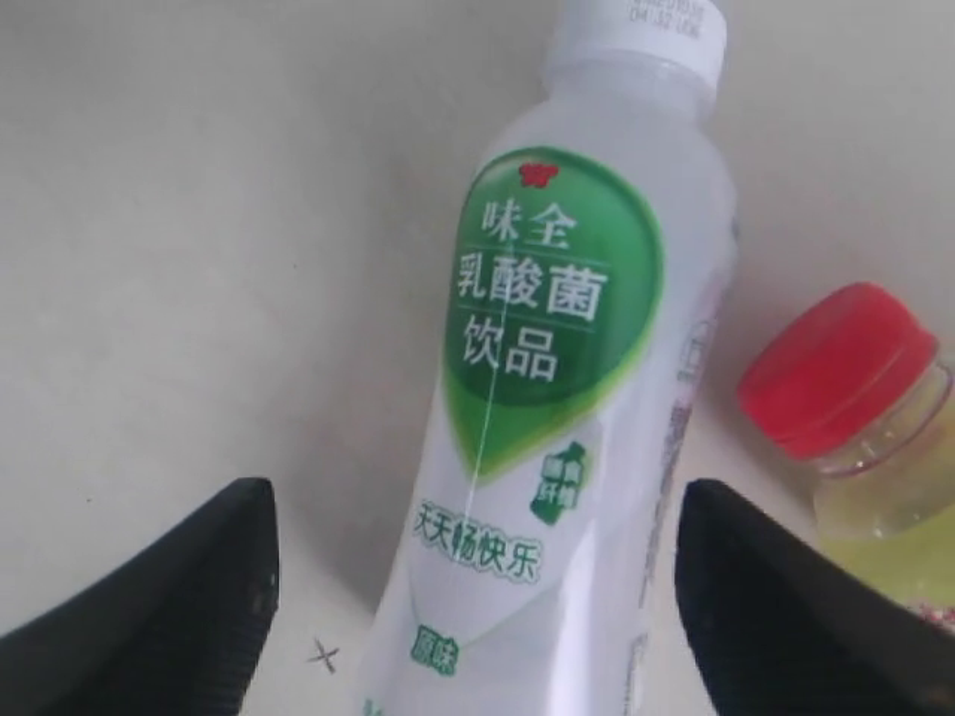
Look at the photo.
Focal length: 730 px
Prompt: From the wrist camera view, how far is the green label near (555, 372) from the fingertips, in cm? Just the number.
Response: 3.6

